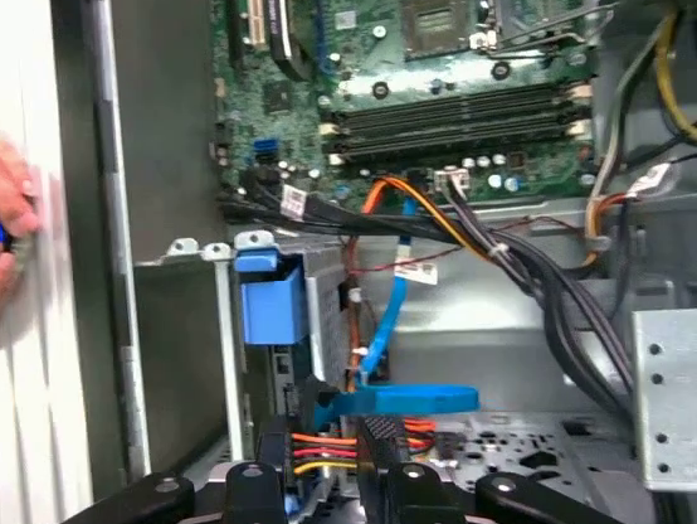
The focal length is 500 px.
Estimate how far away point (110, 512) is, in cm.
10.0
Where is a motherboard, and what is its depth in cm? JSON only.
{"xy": [424, 61], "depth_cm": 32.4}
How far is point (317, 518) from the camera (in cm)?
22.0
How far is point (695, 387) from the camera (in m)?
0.162
